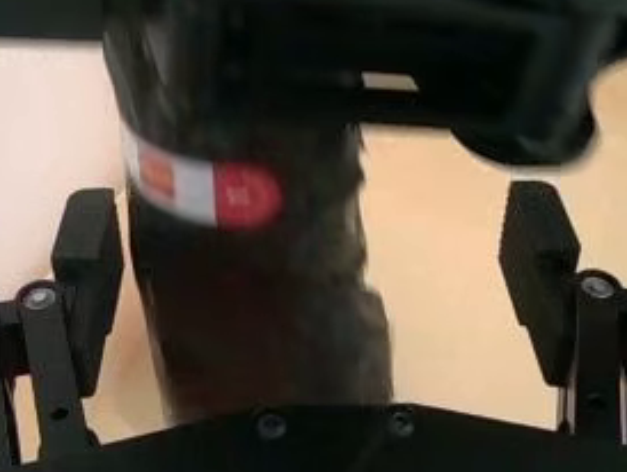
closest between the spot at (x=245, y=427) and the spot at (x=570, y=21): The spot at (x=570, y=21).
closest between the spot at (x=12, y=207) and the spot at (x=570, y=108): The spot at (x=570, y=108).
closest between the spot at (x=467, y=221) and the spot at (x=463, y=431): The spot at (x=463, y=431).
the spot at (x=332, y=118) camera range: 101 mm.
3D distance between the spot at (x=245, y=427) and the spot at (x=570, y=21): 65 mm.
